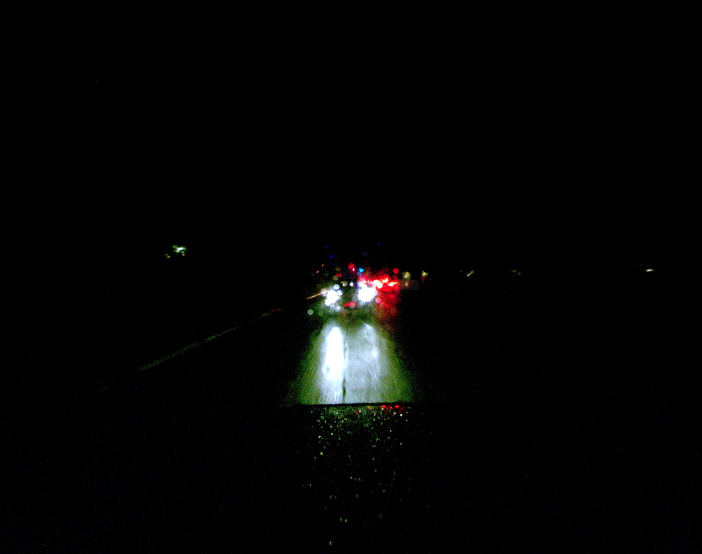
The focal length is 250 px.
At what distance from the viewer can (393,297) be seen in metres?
20.0

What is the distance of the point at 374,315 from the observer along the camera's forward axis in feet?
37.1

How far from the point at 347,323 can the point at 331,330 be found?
4.30 feet

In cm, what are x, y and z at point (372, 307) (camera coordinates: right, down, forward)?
(116, 160, 1405)

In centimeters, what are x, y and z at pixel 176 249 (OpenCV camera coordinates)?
(-2382, -405, 3342)

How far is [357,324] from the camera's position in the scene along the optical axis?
9.28 metres

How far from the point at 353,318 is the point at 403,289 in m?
21.8

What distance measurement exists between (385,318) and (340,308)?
1.96 meters

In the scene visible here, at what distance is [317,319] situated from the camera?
10600 mm

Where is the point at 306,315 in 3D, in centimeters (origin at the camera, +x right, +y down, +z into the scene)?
(-218, 174, 1185)

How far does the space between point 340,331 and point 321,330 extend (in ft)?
2.40

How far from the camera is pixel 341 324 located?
30.6ft

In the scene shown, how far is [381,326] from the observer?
8.68 m

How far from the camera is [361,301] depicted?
11.6m

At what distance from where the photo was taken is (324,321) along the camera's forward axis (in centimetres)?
1016

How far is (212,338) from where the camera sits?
7230mm
